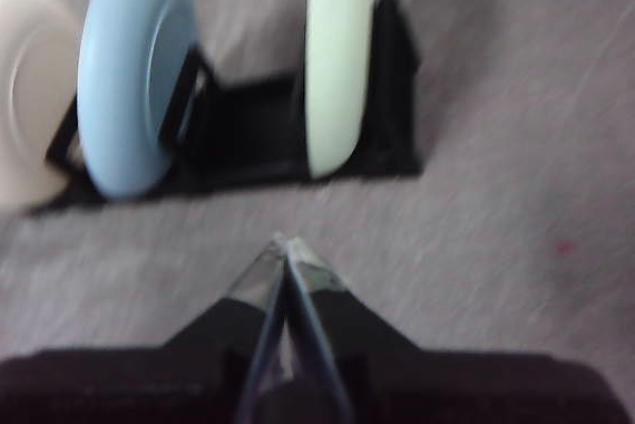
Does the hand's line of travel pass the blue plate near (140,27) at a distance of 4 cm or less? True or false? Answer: false
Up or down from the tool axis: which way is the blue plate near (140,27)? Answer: up
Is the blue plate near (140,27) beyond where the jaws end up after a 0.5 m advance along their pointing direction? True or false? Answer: false
